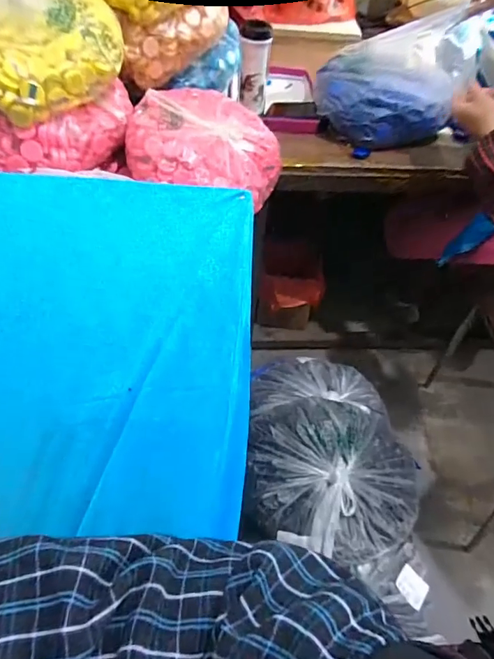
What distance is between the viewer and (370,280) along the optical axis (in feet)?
4.570

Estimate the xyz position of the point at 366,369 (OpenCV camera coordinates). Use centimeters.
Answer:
(40.1, 13.5, 143.0)

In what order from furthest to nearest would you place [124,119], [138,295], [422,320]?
[422,320]
[124,119]
[138,295]

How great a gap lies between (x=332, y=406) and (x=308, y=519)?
0.627 ft

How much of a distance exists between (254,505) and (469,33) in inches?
47.10

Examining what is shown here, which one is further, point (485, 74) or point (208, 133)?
point (485, 74)

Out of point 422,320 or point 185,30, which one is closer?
point 185,30

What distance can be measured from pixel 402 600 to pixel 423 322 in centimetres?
85.2

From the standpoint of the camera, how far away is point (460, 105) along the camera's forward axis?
2.584ft

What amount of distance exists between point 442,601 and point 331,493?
0.602 m

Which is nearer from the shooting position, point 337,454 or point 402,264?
point 337,454

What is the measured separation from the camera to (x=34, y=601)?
230 mm

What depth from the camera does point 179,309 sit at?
446mm

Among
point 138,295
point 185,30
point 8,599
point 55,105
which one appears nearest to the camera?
point 8,599

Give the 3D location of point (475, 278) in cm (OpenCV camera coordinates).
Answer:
(63.7, -14.3, 118.9)

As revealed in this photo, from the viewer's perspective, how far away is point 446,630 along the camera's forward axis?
100.3 cm

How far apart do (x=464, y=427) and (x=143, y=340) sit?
1102 millimetres

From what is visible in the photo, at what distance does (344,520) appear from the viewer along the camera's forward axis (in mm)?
689

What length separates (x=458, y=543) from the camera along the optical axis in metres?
1.109

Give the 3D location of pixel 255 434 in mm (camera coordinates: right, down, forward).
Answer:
(16, 188, 761)

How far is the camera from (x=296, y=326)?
1418mm

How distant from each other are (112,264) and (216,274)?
0.130 metres

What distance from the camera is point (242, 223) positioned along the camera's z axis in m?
0.554
